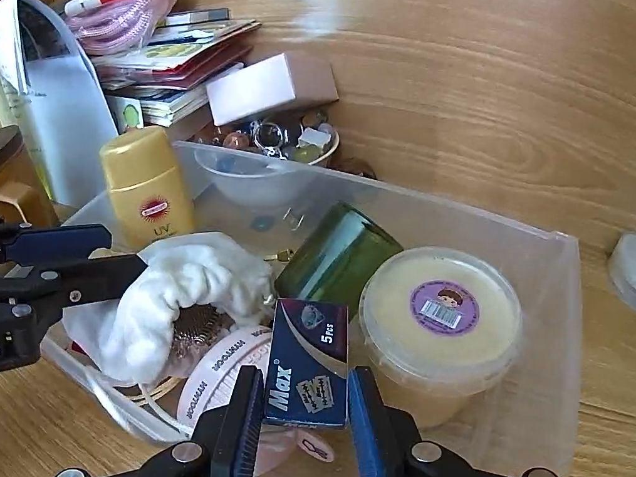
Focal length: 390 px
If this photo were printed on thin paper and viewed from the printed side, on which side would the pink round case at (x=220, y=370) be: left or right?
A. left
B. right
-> A
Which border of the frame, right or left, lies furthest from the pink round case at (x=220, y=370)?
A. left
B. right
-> B
